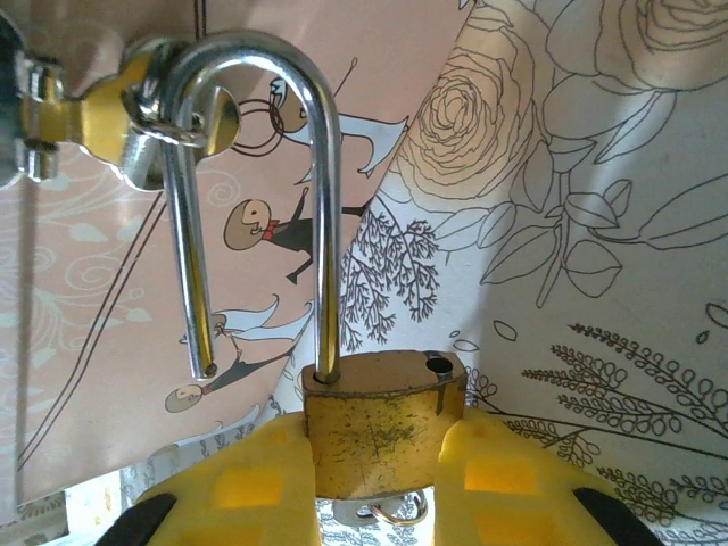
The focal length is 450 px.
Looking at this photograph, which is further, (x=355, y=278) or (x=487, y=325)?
(x=355, y=278)

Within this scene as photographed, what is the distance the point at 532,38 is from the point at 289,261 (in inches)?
2.98

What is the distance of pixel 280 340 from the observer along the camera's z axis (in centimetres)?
13.6

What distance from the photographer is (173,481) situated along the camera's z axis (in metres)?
0.068

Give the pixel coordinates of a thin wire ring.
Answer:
(389, 519)

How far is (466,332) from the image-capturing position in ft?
0.310

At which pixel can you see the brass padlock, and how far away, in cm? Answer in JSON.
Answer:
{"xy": [381, 427], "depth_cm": 8.4}

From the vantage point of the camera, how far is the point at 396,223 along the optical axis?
10.6 cm

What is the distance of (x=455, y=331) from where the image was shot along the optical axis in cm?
9.7

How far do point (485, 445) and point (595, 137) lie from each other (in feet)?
0.182

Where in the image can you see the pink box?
(92, 342)

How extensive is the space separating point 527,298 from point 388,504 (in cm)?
5.6

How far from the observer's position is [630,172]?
7.0cm

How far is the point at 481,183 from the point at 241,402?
109 millimetres

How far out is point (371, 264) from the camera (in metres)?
0.113

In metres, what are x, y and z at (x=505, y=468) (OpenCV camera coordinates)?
(0.022, 0.031, 0.071)

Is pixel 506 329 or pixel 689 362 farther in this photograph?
pixel 506 329

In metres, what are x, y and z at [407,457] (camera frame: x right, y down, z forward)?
(0.008, 0.037, 0.088)

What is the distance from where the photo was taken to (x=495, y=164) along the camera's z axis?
0.285ft
